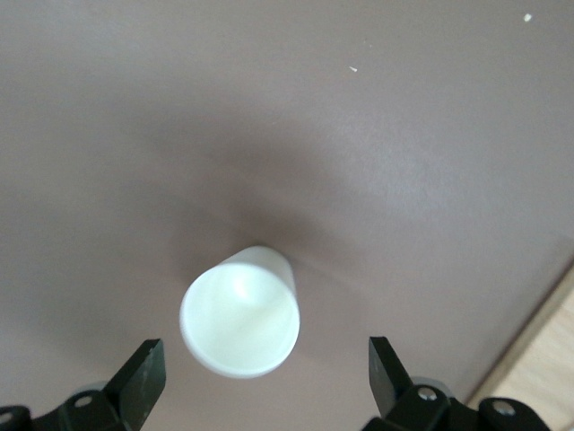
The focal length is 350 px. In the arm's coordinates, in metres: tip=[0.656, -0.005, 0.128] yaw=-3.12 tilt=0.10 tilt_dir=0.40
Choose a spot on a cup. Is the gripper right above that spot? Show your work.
Cup: at (257, 294)
Going straight down, the gripper lands at: (285, 279)
Offset right in the image ≈ -0.028 m
Offset up in the image ≈ -0.025 m
Image right, in the arm's axes = (cos(yaw), sin(yaw)) = (cos(-3.12), sin(-3.12)) = (-1.000, -0.022)
Image up, in the arm's axes = (-sin(yaw), cos(yaw)) = (0.022, -1.000)
Move = offset right × image right + offset up × image up = -0.028 × (-1.000, -0.022) + (-0.025) × (0.022, -1.000) = (0.027, 0.026) m
New position = tip + move = (0.656, -0.005) + (0.027, 0.026) = (0.683, 0.021) m
Length of the move = √(0.027² + 0.026²) = 0.037 m
Lined up (within 0.02 m)? 0.037 ≥ 0.02, so no
